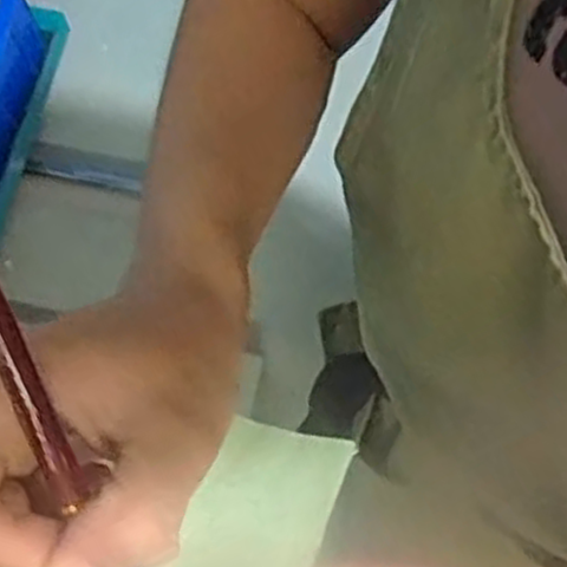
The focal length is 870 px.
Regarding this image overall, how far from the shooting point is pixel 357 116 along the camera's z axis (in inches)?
13.28

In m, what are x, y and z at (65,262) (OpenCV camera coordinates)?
(-0.206, -0.018, 0.831)

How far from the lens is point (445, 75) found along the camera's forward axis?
26.7 cm

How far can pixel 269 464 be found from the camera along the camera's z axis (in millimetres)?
279

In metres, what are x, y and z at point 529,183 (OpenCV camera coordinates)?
(0.071, -0.028, 0.252)

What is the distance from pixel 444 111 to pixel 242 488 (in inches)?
5.26

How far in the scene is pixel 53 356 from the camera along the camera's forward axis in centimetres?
22.3

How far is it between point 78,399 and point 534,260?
138 mm

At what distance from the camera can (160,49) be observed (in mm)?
923

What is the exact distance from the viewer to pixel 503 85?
25.0 cm

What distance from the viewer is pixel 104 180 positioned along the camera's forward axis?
83.6 centimetres

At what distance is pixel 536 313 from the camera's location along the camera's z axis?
0.882ft

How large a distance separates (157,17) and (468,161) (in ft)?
2.37

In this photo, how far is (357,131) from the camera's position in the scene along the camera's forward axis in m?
0.34

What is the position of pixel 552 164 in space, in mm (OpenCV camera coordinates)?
(76, -33, 248)
